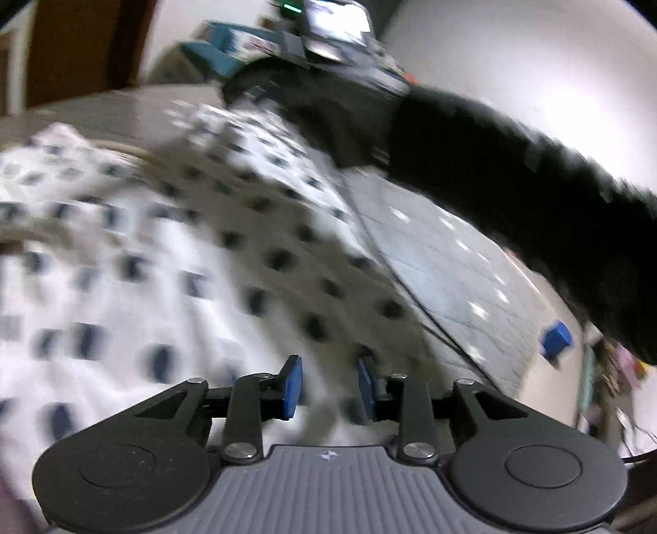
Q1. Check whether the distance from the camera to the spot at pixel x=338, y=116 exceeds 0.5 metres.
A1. no

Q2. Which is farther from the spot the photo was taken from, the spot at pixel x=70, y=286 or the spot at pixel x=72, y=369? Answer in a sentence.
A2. The spot at pixel x=70, y=286 is the more distant one.

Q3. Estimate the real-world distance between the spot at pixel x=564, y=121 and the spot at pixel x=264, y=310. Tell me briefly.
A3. Roughly 3.244 metres.

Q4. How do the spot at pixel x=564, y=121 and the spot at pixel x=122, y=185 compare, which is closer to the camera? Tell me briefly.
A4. Looks like the spot at pixel x=122, y=185.

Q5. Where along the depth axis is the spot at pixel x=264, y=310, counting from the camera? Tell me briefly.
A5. 0.206 metres from the camera.

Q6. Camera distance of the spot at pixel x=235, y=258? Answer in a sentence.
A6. The spot at pixel x=235, y=258 sits about 0.226 metres away.

